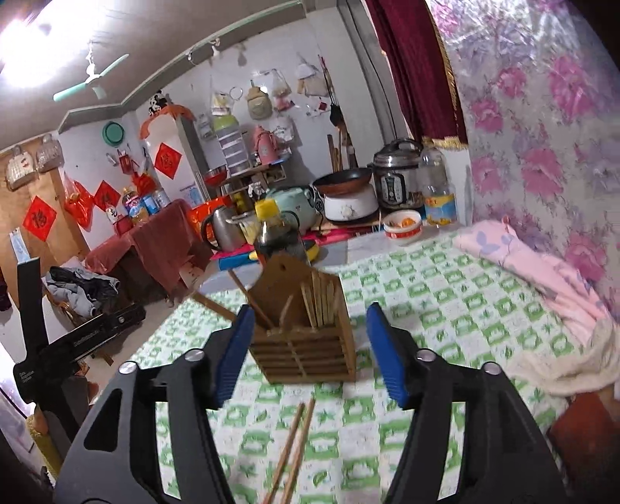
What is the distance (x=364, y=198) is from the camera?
88.6cm

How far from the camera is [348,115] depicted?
1933 mm

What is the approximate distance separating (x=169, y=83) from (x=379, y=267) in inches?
121.39

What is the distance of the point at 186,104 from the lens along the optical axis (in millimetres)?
2112

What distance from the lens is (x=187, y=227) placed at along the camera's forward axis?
6.665 feet

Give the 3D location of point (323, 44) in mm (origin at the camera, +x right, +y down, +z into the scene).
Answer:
(122, -1891, 1605)

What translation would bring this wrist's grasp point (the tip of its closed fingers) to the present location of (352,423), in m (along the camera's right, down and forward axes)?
(0.052, 0.186, 0.111)

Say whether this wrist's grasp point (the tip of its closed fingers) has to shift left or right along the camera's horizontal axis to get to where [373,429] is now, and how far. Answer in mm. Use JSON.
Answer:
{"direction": "right", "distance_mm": 76}

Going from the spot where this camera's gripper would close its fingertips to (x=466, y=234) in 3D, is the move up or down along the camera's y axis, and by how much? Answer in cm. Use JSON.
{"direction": "up", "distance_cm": 7.1}

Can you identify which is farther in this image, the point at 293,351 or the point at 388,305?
the point at 388,305

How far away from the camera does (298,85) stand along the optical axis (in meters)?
1.962

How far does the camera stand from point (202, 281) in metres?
2.041

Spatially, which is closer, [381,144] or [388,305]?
[388,305]

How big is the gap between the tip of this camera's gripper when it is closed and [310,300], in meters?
0.101

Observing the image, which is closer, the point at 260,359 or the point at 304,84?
the point at 260,359

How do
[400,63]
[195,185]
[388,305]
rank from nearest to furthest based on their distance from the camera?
[388,305] → [400,63] → [195,185]

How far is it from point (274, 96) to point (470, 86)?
2164mm

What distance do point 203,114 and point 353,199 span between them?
228.2 centimetres

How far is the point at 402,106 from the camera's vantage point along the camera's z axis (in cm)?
85.6

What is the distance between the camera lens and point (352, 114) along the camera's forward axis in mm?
1918

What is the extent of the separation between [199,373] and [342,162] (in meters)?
2.398

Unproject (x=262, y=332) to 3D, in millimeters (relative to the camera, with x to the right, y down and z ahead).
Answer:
(-64, 112, 302)

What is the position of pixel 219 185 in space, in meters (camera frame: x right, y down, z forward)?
(-0.879, -0.605, 2.126)

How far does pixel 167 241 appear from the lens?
1.751 m

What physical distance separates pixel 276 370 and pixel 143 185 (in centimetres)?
298.9

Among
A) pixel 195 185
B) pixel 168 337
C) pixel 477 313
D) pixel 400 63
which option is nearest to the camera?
pixel 477 313

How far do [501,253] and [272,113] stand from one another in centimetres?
235.6
